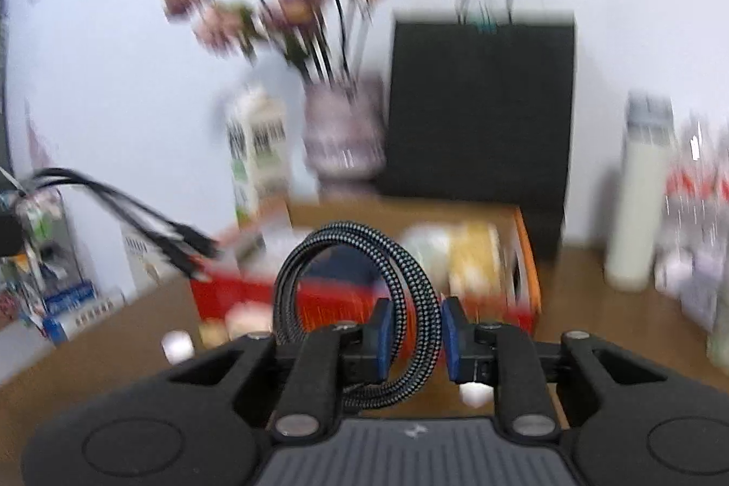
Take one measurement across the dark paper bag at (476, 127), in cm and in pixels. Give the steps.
Real span ≈ 25.1 cm
Endpoints: (387, 115), (571, 140)
Span in pixels = √((571 − 387)² + (140 − 115)²) = 186 px
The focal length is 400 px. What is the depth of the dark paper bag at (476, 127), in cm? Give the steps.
Distance = focal length × real span ÷ span in pixels = 400 × 25.1 ÷ 186 = 54.0 cm
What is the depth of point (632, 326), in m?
0.378
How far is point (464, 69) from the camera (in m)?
0.511
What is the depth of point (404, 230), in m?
0.541
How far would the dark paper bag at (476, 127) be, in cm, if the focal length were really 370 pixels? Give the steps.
Distance = focal length × real span ÷ span in pixels = 370 × 25.1 ÷ 186 = 49.9 cm
